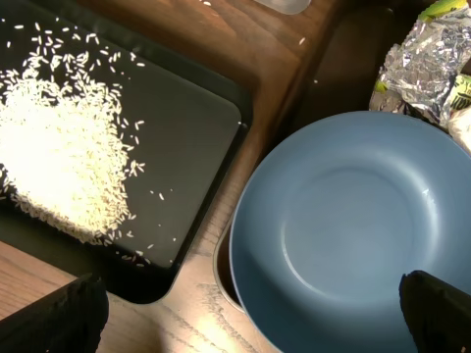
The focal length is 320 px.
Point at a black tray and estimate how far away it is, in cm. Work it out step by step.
Location: (191, 104)
Edge pixels: (11, 244), (114, 24)
Size in the image = √((114 − 11)² + (244 − 24)²) = 243 px
Actual size ≈ 19.9 cm
Depth = focal length × actual size ÷ size in the image = 320 × 19.9 ÷ 243 = 26.2 cm
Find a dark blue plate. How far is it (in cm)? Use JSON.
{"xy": [368, 207], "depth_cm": 27.7}
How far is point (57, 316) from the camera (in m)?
0.07
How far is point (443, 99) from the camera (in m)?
0.24
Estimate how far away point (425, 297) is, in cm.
8.4
